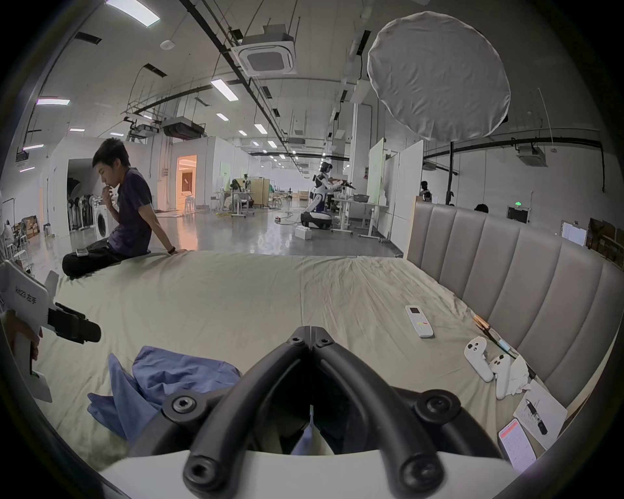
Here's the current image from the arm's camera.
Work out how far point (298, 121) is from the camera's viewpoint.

Close to 5590 mm.

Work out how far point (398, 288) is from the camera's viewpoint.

Close to 664 mm.

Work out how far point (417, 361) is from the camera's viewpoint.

Close to 331 mm.

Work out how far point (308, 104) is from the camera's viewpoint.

Close to 5012 mm.

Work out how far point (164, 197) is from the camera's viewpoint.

Close to 5280 mm.

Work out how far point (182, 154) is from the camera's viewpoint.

Close to 5093 mm.

